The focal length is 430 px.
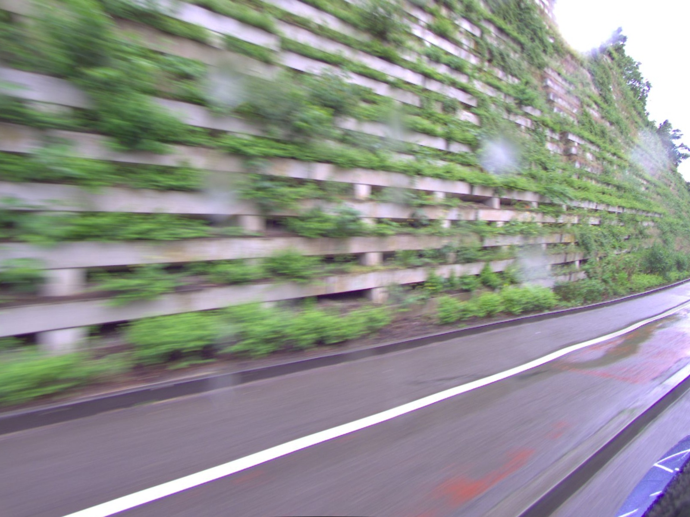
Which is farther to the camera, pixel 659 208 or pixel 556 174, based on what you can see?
pixel 659 208

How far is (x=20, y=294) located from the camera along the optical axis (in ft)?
13.6

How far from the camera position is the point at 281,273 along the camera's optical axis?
6.19 m

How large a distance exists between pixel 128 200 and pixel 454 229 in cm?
643

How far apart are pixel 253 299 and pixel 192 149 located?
2.06 meters

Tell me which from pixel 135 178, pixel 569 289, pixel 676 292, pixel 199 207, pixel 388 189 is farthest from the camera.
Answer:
pixel 676 292

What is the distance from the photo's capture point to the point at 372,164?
7793 millimetres

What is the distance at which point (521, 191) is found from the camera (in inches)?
470

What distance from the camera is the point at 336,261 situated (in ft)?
23.1

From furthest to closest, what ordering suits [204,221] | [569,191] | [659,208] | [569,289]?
[659,208] → [569,191] → [569,289] → [204,221]

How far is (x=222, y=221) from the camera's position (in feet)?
20.1

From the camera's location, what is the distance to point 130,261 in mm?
4789

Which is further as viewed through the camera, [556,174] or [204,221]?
[556,174]

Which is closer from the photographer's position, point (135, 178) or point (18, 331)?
point (18, 331)

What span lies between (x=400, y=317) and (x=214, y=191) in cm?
375

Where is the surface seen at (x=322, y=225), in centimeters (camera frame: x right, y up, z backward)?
(-35, 48, -656)

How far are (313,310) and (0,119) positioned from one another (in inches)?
165

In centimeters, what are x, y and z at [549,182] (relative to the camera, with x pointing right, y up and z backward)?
(602, 215, -1292)

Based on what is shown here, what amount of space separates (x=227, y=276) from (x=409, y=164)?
15.2 ft

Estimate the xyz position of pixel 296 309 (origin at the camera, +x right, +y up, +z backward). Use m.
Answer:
(-0.73, -0.74, -6.38)

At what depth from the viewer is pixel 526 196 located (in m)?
12.2

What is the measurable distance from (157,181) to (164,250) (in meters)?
0.82

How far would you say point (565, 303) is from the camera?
10.6 metres
